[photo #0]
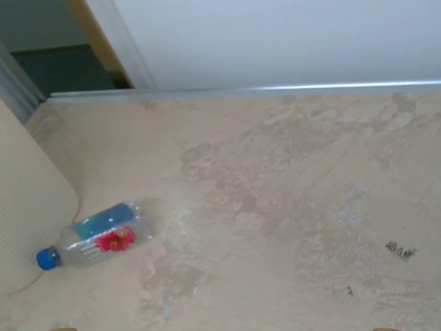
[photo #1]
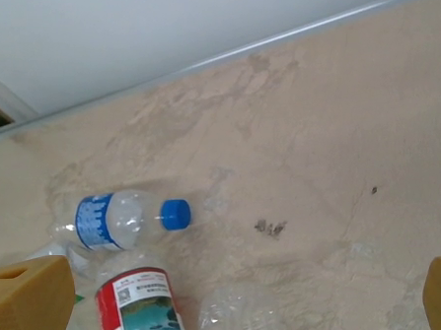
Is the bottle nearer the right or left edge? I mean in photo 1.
Left
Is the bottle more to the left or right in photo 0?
Left
